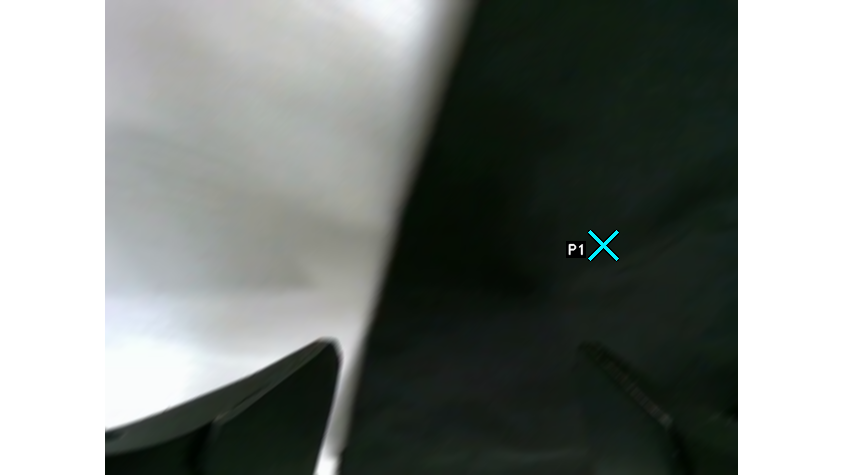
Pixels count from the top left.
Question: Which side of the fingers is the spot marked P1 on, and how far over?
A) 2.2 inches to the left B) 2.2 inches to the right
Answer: B

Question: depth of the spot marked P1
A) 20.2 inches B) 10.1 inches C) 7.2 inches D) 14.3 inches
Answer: C

